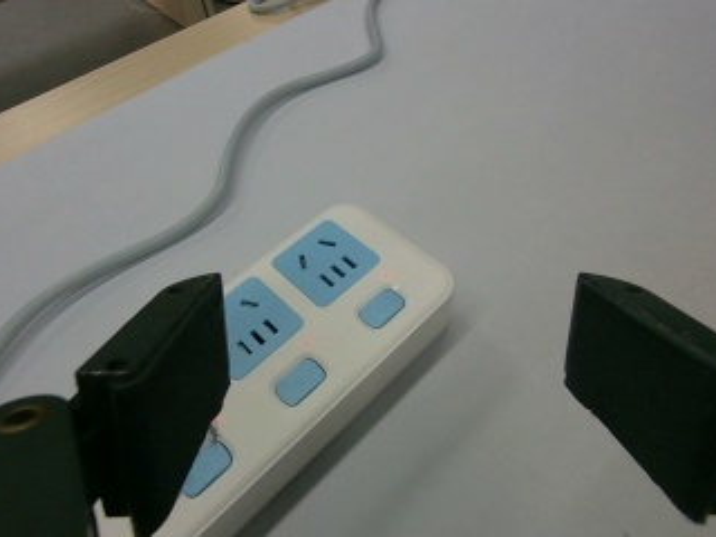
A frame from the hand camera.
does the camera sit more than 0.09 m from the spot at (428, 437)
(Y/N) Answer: Y.
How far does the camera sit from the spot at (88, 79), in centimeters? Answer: ~40.7 cm.
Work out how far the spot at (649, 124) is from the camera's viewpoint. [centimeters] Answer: ~30.0 cm.
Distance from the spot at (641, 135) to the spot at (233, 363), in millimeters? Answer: ~274 mm.
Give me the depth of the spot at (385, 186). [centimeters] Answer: ~27.5 cm.
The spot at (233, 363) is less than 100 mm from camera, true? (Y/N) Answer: N.
